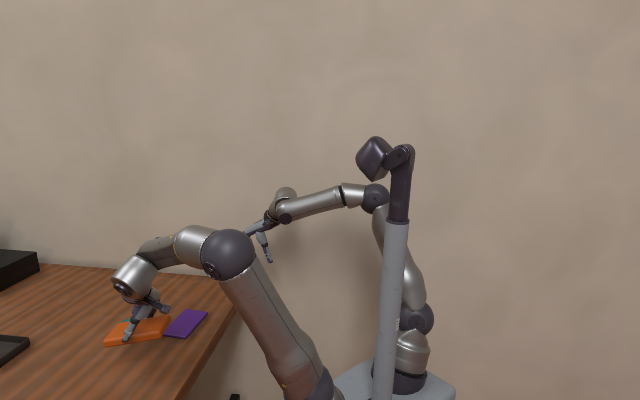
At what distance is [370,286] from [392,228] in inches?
29.55

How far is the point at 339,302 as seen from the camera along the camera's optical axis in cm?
151.7

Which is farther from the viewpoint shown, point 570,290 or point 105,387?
point 570,290

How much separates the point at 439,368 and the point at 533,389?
0.398 m

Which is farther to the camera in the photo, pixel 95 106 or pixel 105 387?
pixel 95 106

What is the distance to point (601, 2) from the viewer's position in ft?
3.755

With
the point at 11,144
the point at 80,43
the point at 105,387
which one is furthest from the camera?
the point at 11,144

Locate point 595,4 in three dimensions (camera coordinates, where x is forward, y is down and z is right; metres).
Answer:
(1.148, -0.621, 0.875)

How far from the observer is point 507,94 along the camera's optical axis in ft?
4.076

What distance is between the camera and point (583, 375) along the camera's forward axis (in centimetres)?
148.4

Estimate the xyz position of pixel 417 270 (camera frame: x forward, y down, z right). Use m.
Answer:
(1.060, 0.207, 0.286)

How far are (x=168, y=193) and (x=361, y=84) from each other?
0.876 m

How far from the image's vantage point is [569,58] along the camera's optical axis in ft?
3.918

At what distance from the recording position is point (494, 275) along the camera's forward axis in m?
1.414

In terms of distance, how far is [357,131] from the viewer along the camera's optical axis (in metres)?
1.328

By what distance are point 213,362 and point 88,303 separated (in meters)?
0.618

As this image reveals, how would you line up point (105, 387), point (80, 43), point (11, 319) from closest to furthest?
1. point (105, 387)
2. point (11, 319)
3. point (80, 43)

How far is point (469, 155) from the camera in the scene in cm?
130.8

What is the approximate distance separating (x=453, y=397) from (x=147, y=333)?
0.859m

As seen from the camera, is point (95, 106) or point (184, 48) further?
point (95, 106)

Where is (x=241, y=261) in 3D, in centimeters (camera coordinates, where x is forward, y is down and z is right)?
(62.8, 10.7, -13.6)

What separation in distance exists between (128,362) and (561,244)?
4.981 ft

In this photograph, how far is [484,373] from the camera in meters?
1.530
